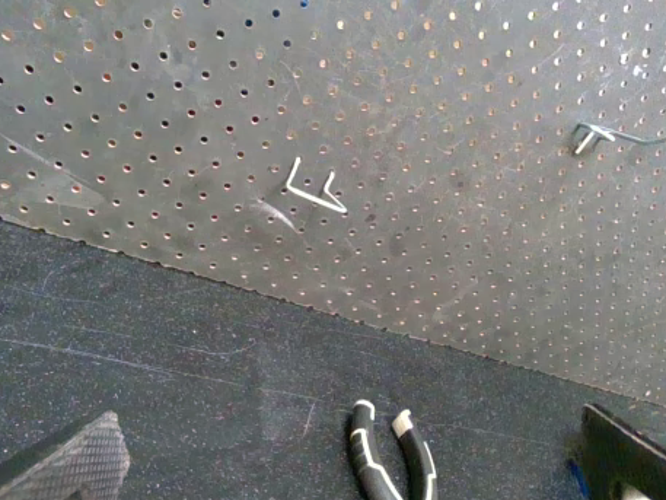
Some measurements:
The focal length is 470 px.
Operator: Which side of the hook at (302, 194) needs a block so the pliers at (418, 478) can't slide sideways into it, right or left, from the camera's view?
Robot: right
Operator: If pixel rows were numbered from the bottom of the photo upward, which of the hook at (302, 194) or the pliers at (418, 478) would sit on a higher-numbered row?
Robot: the hook
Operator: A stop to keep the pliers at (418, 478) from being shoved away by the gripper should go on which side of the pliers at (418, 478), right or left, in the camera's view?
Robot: right
